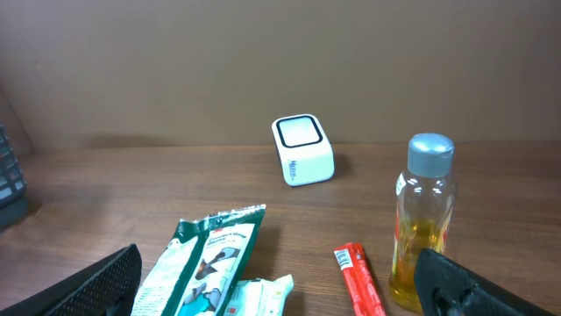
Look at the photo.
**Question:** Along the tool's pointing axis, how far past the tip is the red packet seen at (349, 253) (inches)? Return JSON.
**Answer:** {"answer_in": 7.0}

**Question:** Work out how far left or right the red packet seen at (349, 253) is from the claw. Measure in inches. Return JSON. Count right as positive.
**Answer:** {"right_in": 3.2}

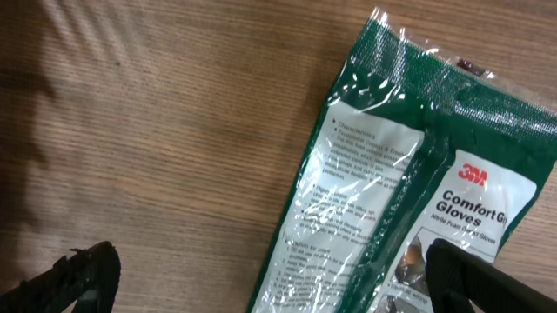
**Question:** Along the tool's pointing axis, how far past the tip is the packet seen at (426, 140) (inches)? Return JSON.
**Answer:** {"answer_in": 2.7}

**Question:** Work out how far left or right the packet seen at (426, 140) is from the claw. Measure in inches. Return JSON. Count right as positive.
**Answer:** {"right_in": 3.1}

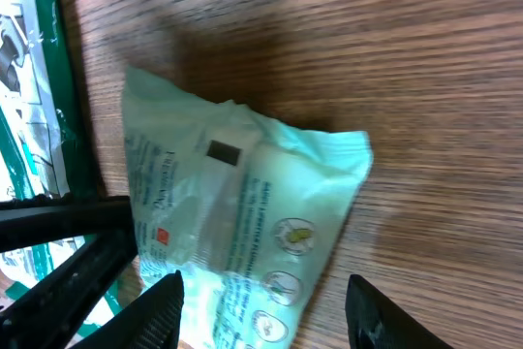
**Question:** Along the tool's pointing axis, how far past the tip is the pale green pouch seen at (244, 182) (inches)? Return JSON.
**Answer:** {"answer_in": 0.3}

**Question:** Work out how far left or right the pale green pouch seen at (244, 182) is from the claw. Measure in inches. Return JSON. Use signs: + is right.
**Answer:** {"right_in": -0.2}

